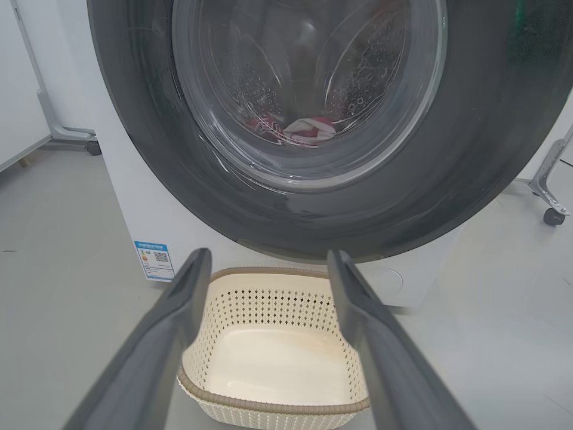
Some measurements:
Query: which is deeper the clothes @ x=304, y=128 or the spot at x=558, y=239
Result: spot at x=558, y=239
Query: From this vantage point, how far off is the cream basket @ x=274, y=298, in m?
Result: 0.536
Query: Looking at this photo, what's the depth of the spot at x=555, y=157, in m?
Result: 0.982
Query: How far does the camera sit from the spot at x=464, y=39, in m?
Result: 0.302
Query: Is it the case that the spot at x=145, y=267 is closer to the camera than the spot at x=64, y=153? Reply YES or NO.
Result: YES
